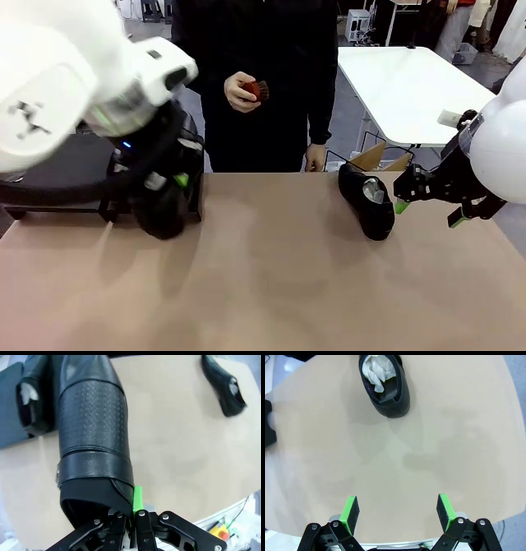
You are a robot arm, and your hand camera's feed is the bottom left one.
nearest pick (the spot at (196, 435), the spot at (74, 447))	The spot at (74, 447).
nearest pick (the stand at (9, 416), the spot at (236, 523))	The stand at (9, 416).
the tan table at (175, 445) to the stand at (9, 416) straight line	521mm.
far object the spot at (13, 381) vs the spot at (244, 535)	The spot at (244, 535).
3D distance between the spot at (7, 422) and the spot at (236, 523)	1027mm.
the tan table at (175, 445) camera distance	440mm.
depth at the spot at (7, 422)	324mm.
